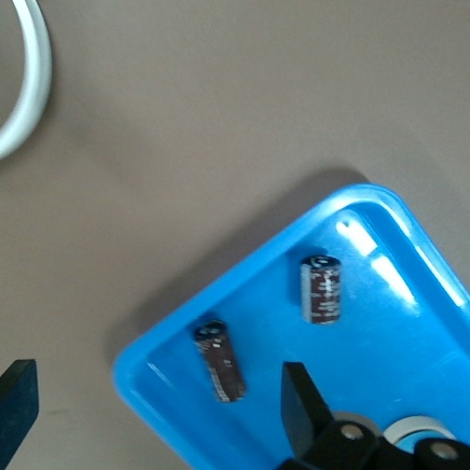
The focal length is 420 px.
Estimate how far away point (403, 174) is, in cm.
31.3
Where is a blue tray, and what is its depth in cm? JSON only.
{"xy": [413, 348], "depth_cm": 35.0}
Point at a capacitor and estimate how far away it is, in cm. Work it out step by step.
Location: (211, 340)
Edges: (207, 323), (233, 401)
Apparent span = sqrt((233 - 207)^2 + (401 - 323)^2) = 82 px
Actual span: about 6.7 cm
Distance from the camera = focal length * actual span / apparent span = 420 * 6.7 / 82 = 34.3 cm
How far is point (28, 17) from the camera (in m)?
0.271
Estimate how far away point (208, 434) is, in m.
0.372
